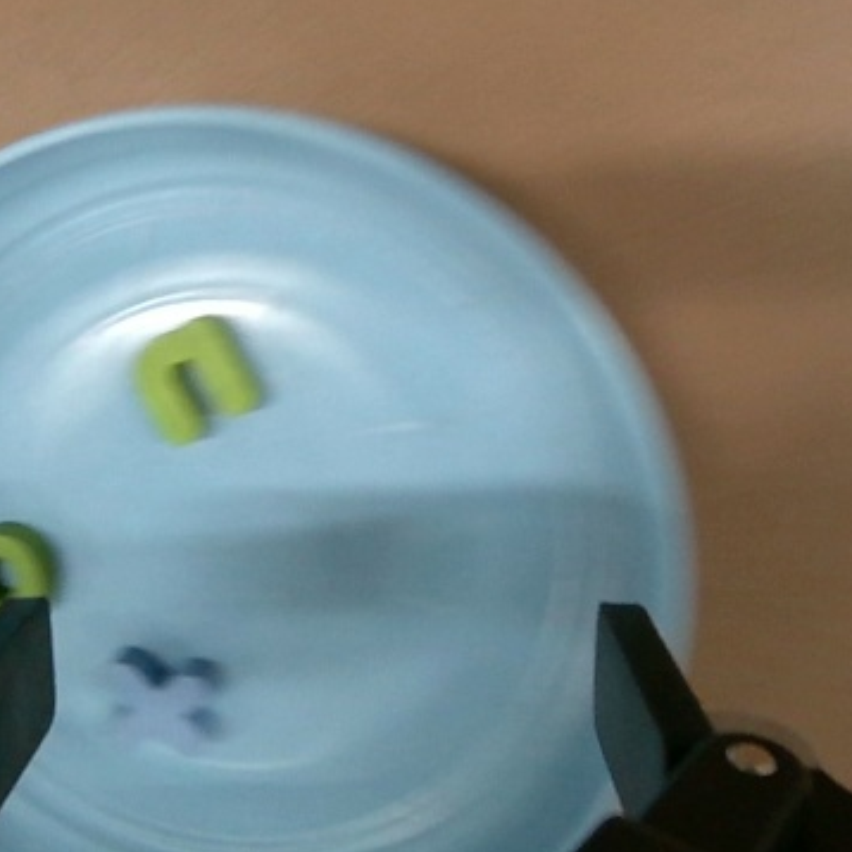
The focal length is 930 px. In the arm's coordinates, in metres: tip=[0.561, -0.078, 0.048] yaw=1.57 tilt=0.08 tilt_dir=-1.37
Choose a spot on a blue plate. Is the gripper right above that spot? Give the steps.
Blue plate: at (386, 546)
Spot straight below the gripper: (353, 550)
Gap right in the picture ≈ 0.008 m
Gap up in the picture ≈ 0.001 m
Picture right, in the arm's axes = (cos(yaw), sin(yaw)) = (cos(1.57), sin(1.57)) = (0.001, 1.000)
Picture up, in the arm's axes = (-sin(yaw), cos(yaw)) = (-1.000, 0.001)
Move = gap right × picture right + gap up × picture up = 0.008 × (0.001, 1.000) + 0.001 × (-1.000, 0.001) = (-0.001, 0.008) m
New position = tip + move = (0.561, -0.078) + (-0.001, 0.008) = (0.560, -0.070) m
Distance to move = √((-0.001)² + 0.008²) = 0.008 m
Lined up (within 0.02 m)? 0.008 < 0.02, so yes
